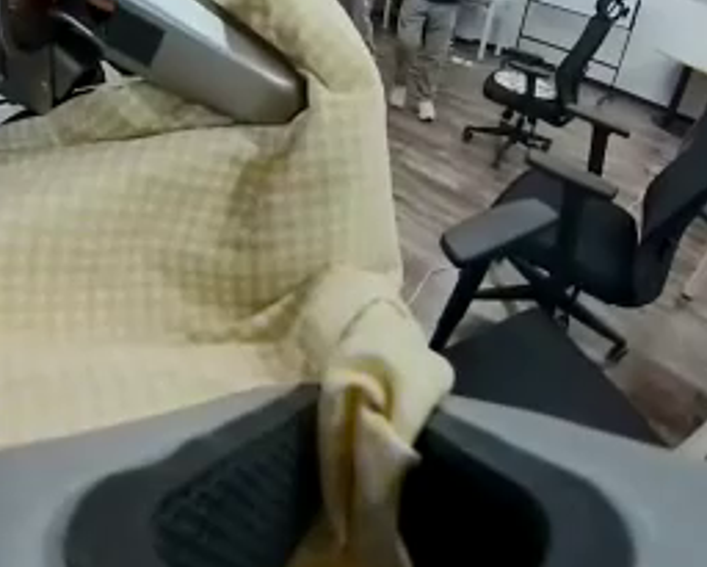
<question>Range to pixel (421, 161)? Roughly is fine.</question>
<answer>254 centimeters</answer>
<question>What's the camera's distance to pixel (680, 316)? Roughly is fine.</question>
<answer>178 centimeters</answer>
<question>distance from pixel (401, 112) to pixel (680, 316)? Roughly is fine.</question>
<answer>238 centimeters</answer>
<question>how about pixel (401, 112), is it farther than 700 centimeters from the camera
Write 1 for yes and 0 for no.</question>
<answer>0</answer>
